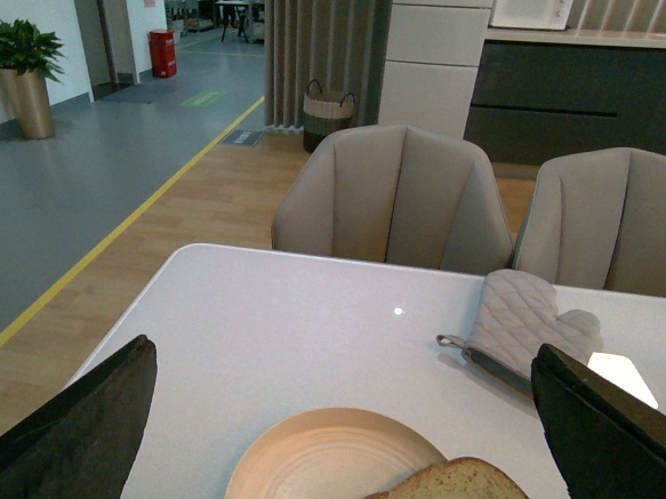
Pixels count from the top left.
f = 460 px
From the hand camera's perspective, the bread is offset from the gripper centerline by 11.7 in down.
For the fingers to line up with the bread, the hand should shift 5.2 in to the right.
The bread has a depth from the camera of 15.3 in.
